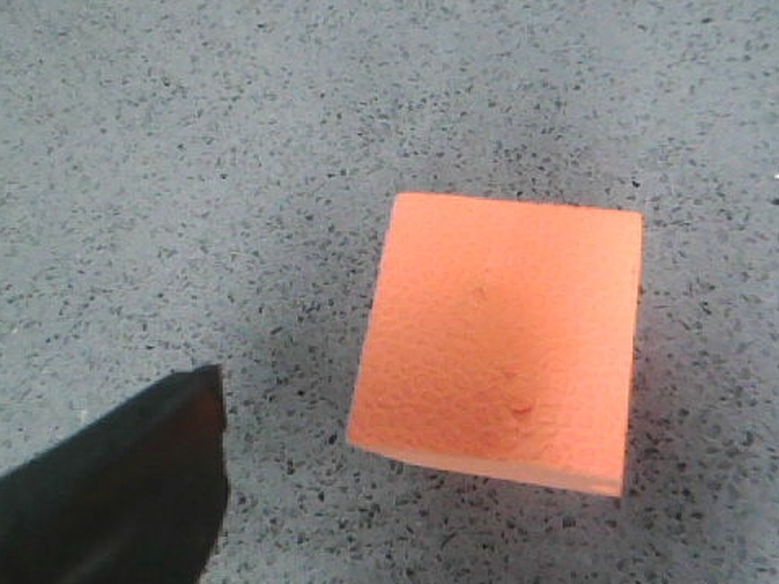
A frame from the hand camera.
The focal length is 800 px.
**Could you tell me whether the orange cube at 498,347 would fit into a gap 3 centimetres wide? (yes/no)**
No

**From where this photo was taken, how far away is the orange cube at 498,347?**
17.4 centimetres

